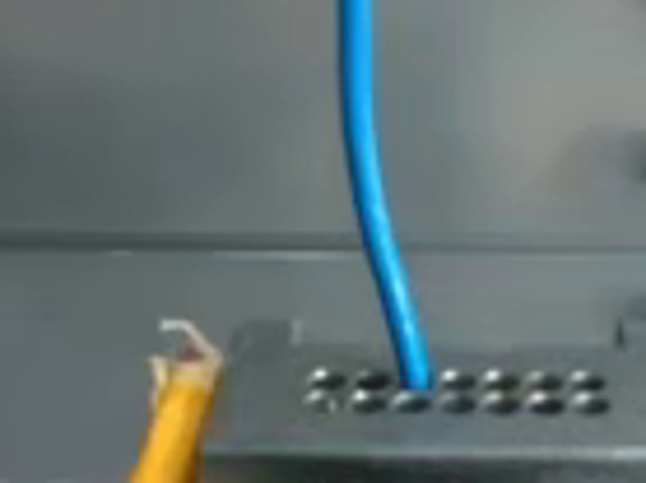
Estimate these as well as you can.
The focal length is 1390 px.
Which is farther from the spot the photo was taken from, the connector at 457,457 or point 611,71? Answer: Point 611,71 is the farther one.
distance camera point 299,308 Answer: Approximately 28 cm.
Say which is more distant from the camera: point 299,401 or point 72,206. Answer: That would be point 72,206.
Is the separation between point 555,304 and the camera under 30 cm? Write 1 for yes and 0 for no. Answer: 1
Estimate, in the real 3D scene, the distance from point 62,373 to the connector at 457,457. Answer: 20 cm
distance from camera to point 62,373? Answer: It's roughly 30 cm from the lens.
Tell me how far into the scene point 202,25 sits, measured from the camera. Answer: Approximately 27 cm.
